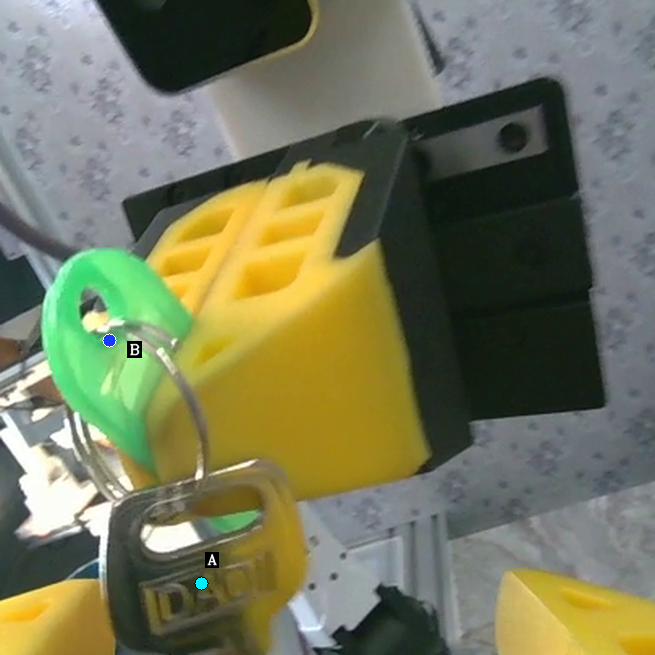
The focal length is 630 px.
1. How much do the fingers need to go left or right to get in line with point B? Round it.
Maybe 1 inch to the left.
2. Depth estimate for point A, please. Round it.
I'd estimate 3 inches.
